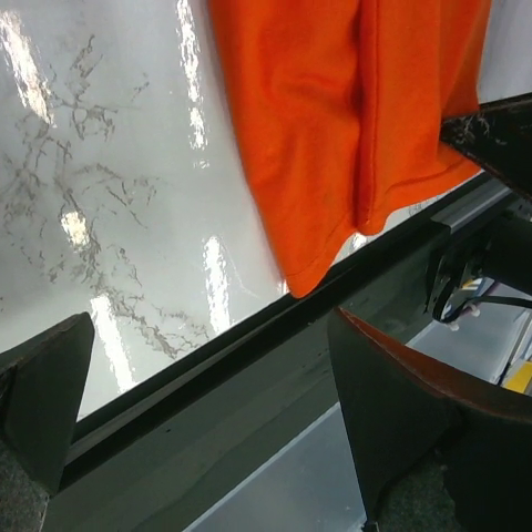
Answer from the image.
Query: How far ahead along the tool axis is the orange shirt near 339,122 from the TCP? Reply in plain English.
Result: 3.9 in.
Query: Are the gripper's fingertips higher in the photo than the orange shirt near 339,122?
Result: No.
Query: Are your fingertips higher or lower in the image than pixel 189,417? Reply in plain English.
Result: In the image, the fingertips appear higher than pixel 189,417.
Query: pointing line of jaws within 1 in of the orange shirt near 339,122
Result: no
